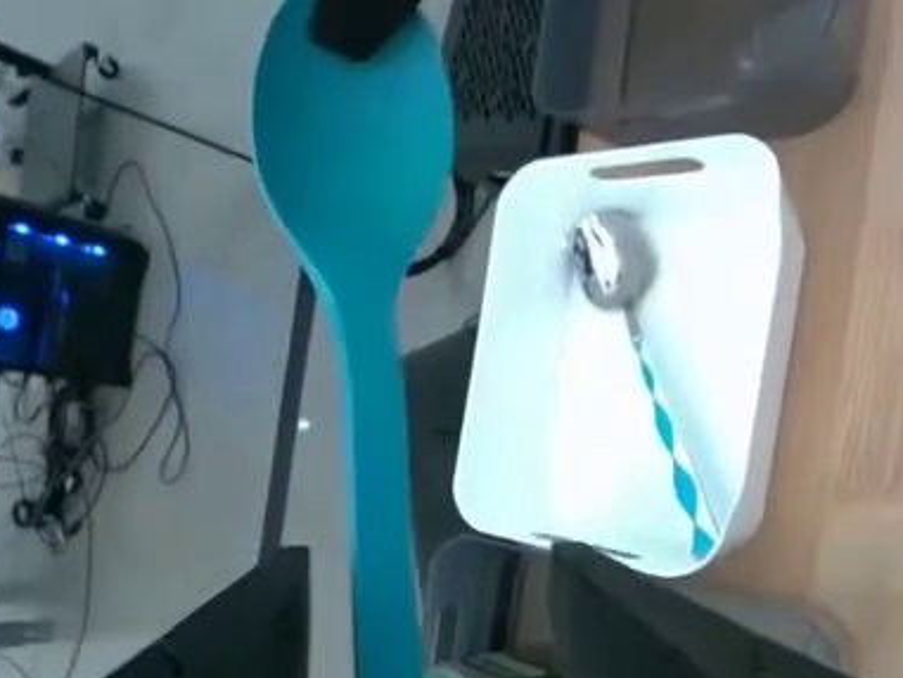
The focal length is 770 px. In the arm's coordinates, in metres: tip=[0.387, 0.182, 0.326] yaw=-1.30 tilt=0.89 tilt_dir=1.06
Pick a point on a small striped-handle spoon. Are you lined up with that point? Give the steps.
Small striped-handle spoon: at (648, 382)
Going straight down, the gripper lands at: (423, 568)
Error right in the picture: about -0.074 m (as if seen from straight overhead; perspective puts the point's pixel right of the landing spot)
Error up in the picture: about 0.110 m
Picture right, in the arm's axes = (cos(yaw), sin(yaw)) = (cos(-1.30), sin(-1.30)) = (0.267, -0.964)
Picture up, in the arm's axes = (-sin(yaw), cos(yaw)) = (0.964, 0.267)
Move = error right * picture right + error up * picture up = -0.074 * (0.267, -0.964) + 0.110 * (0.964, 0.267) = (0.086, 0.101) m
New position = tip + move = (0.387, 0.182) + (0.086, 0.101) = (0.473, 0.283) m
Length of the move = sqrt(0.086^2 + 0.101^2) = 0.133 m
Lined up (within 0.02 m)? 0.133 >= 0.02, so no
